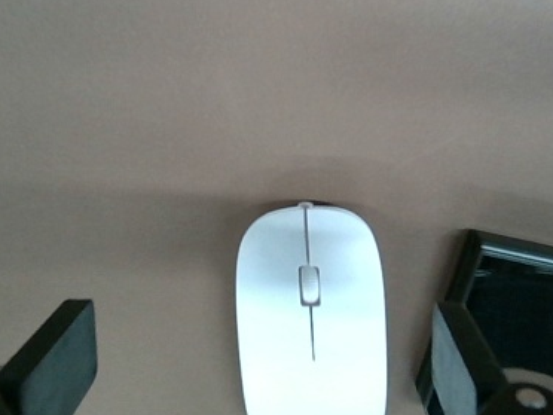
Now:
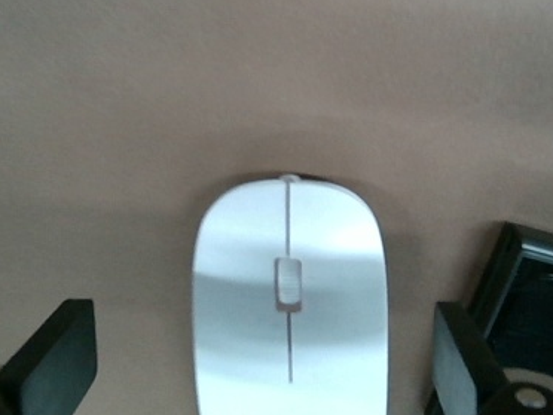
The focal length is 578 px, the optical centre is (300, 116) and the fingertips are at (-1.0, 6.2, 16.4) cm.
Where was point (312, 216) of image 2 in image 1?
[326, 232]
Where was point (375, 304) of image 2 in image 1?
[376, 300]
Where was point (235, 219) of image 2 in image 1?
[267, 238]
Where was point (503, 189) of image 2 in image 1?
[466, 205]
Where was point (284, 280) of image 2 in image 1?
[306, 283]
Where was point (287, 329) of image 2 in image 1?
[310, 320]
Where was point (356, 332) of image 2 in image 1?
[362, 321]
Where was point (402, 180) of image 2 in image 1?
[390, 201]
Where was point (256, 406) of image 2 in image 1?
[288, 381]
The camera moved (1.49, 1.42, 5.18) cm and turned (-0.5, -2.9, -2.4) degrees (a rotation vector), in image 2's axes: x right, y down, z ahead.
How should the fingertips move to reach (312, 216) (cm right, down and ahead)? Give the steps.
Same point in image 1: (326, 232)
Lens distortion: small
Without the rotation = (326, 232) rotated by (0.5, 2.9, 2.4) degrees = (351, 229)
Shift in x = 351 - 312 = 39 px
Pixels from centre = 351 - 300 = 51 px
Depth = (focal length · move right - pixels from centre · move ahead) / shift = (578 · 1.49 - 51 · 5.18) / 39 = (861.22 - 264.18) / 39 = 597.04 / 39 = 15.3 cm
Right of the camera = (x - centre x) · depth / focal length = (312 - 300) · 15.3 / 578 = 0.3 cm
Down from the camera = (y - centre y) · depth / focal length = (216 - 116) · 15.3 / 578 = 2.6 cm
Offset = (right, down, depth) - fingertips = (0.3, 2.6, 15.3) - (-1.0, 6.2, 16.4) = (1.3, -3.6, -1.1) cm
Between the fingers? no
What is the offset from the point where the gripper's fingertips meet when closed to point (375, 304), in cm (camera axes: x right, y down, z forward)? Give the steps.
Same point in image 1: (376, 300)
Lens distortion: small
Without the rotation = (376, 300) rotated by (0.5, 2.9, 2.4) degrees = (398, 299)
Shift in x = 398 - 375 = 23 px
Pixels from centre = 398 - 300 = 98 px
Depth = (focal length · move right - pixels from centre · move ahead) / shift = (578 · 1.49 - 98 · 5.18) / 23 = (861.22 - 507.64) / 23 = 353.58 / 23 = 15.4 cm
Right of the camera = (x - centre x) · depth / focal length = (375 - 300) · 15.4 / 578 = 2.0 cm
Down from the camera = (y - centre y) · depth / focal length = (304 - 116) · 15.4 / 578 = 5.0 cm
Offset = (right, down, depth) - fingertips = (2.0, 5.0, 15.4) - (-1.0, 6.2, 16.4) = (3.0, -1.2, -1.0) cm
Between the fingers? maybe
